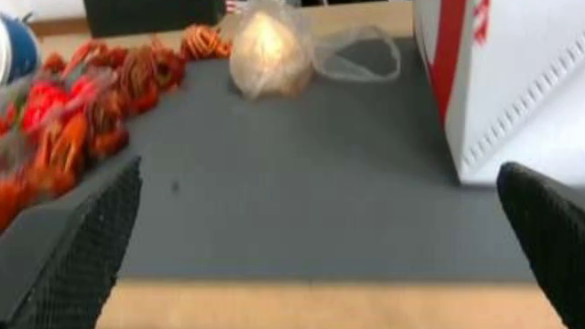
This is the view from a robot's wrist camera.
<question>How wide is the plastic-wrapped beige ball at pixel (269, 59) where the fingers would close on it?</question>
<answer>3 in</answer>
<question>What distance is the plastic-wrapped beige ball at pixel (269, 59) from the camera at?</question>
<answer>17 in</answer>
